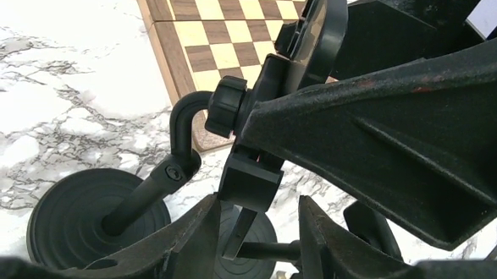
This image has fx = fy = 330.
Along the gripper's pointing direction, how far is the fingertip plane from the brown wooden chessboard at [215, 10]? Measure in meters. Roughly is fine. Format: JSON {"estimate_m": 0.30}
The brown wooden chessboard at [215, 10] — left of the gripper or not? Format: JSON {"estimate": true}
